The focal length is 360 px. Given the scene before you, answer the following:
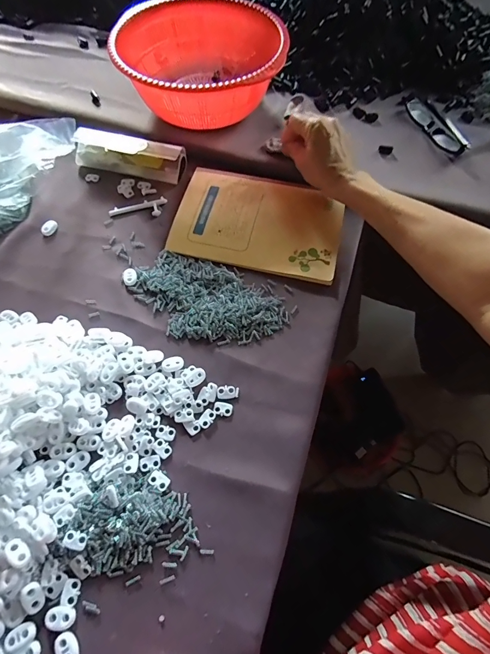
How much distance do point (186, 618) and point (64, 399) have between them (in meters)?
0.214

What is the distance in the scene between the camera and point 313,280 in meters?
0.425

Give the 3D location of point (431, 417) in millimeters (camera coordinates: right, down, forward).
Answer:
(472, 230, 905)

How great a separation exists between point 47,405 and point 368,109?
0.605 m

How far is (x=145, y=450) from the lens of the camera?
1.106ft

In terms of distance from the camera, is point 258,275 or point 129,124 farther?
point 129,124

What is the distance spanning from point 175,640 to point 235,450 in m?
0.146

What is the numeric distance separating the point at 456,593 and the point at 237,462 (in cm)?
24.6

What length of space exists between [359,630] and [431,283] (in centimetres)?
34.8

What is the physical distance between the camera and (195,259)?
1.442 ft

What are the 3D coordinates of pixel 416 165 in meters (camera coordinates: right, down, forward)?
(0.240, -0.227, 0.504)

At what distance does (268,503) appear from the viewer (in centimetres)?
32.0

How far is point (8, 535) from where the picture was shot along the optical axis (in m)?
0.293

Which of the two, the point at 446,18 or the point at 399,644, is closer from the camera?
the point at 399,644

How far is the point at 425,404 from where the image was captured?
0.919 meters

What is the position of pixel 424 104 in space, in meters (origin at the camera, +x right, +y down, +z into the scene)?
(0.270, -0.334, 0.539)

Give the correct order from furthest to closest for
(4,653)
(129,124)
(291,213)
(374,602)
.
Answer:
(129,124), (291,213), (374,602), (4,653)

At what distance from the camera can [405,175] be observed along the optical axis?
0.498 m

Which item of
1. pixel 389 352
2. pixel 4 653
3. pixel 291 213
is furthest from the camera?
pixel 389 352

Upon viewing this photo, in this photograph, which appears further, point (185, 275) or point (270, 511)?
point (185, 275)

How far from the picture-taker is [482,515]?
780 mm

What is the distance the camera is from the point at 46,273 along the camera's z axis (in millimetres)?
433

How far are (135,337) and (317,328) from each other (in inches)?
7.88
